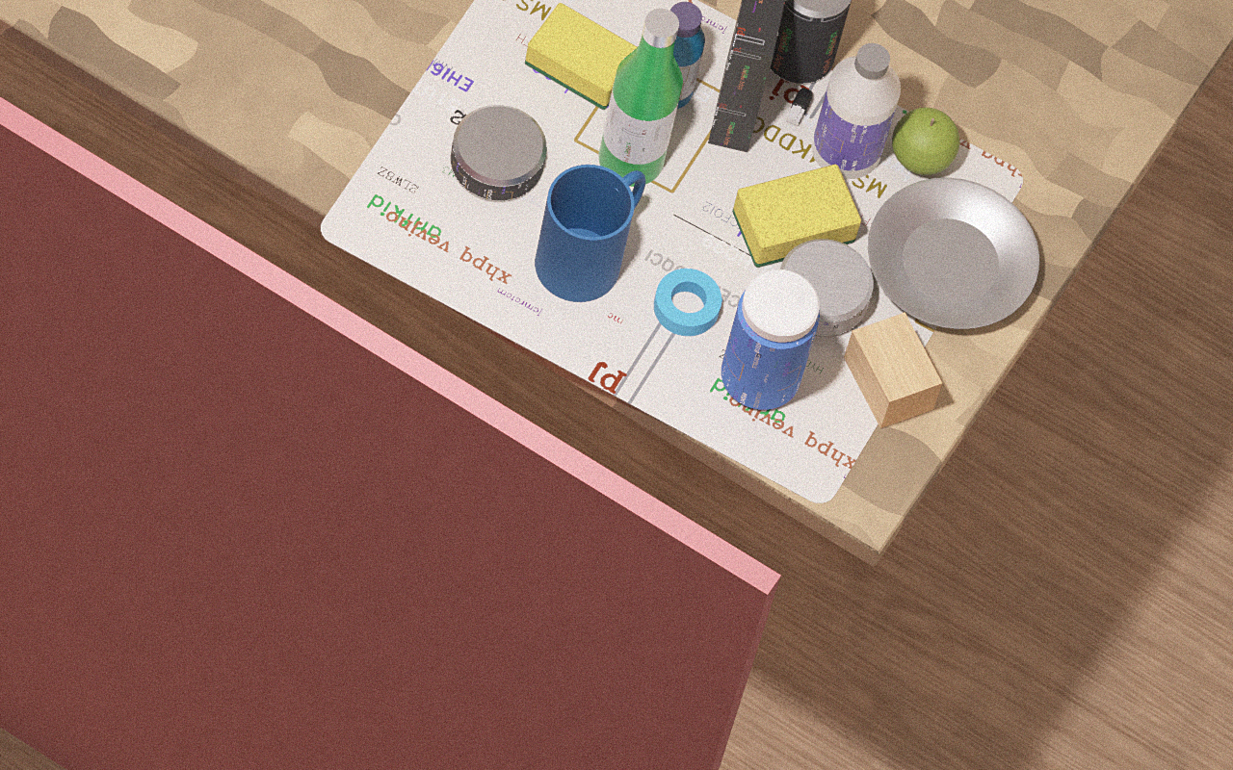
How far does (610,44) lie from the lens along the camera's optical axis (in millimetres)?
4740

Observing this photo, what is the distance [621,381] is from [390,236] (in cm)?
24.8

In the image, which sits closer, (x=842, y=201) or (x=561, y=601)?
(x=561, y=601)

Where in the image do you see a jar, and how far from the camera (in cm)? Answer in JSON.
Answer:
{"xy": [771, 339], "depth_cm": 450.7}

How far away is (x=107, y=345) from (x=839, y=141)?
767 millimetres

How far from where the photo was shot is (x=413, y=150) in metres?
4.705

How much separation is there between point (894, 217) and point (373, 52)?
498 mm

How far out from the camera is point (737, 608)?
13.152 ft

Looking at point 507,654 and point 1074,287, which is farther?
point 1074,287

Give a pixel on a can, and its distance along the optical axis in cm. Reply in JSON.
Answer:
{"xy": [833, 282], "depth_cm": 464.9}

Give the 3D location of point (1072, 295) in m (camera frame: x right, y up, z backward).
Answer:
(0.476, 0.094, -5.437)

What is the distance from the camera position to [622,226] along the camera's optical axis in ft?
14.965

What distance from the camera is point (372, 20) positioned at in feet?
15.638

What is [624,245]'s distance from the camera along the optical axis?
4606 millimetres

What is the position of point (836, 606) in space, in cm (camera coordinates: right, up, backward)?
(22.1, -22.3, -523.3)

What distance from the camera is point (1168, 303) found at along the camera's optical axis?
5445 mm

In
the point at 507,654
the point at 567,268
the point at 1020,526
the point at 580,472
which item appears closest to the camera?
the point at 580,472

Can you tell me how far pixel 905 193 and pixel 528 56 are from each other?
14.41 inches

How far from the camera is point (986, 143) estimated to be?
4778 millimetres
